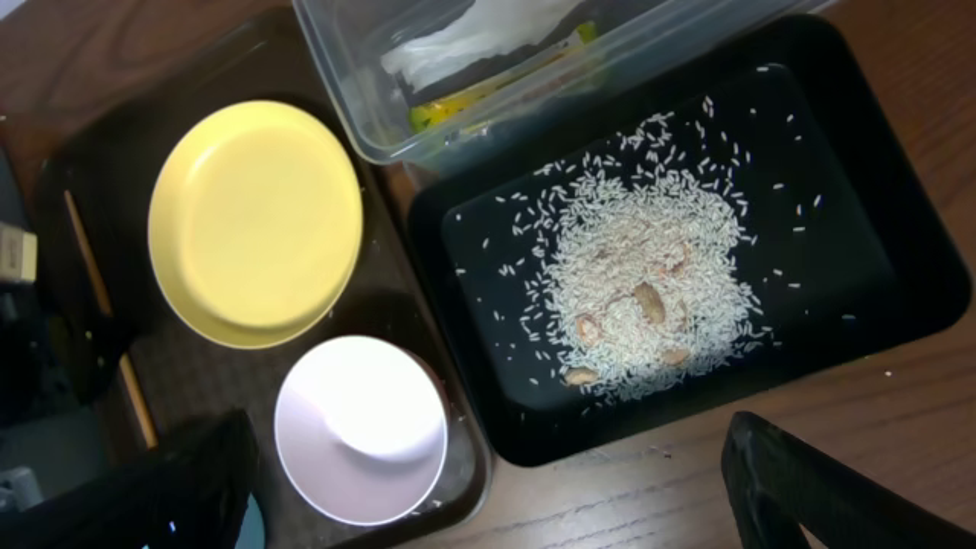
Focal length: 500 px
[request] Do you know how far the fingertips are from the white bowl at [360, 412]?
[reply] Around 286 mm, I'd say.
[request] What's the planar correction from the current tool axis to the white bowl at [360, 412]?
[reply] Go 90 mm to the left and 170 mm down.
